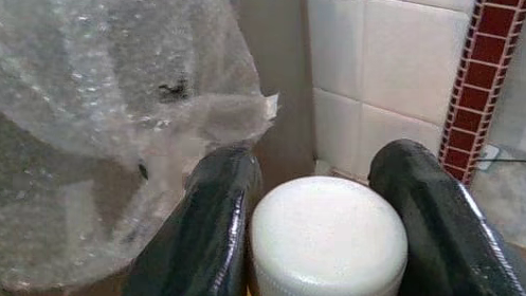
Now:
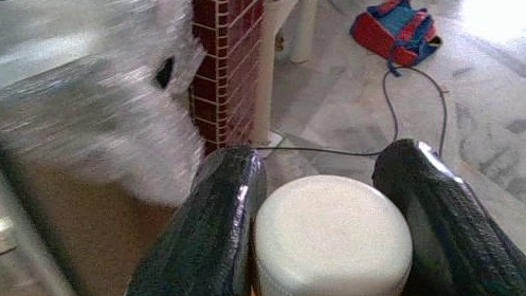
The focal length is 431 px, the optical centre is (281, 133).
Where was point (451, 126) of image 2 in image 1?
out of view
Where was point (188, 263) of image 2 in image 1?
on the gripper
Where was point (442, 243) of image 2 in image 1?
on the gripper
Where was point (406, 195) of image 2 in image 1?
on the gripper
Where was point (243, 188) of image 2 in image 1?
on the gripper
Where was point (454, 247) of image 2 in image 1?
on the gripper
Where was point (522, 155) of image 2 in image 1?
out of view
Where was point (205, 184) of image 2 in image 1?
on the gripper
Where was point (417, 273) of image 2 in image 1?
on the gripper
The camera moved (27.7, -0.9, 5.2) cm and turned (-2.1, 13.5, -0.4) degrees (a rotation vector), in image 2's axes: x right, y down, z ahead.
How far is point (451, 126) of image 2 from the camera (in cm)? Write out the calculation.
Same point in image 1: out of view, so can't triangulate
Depth by eye ≈ 120.9 cm
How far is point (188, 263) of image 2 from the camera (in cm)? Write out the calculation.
Same point in image 1: it moves with the camera, so can't triangulate
Depth by eye ≈ 5.8 cm
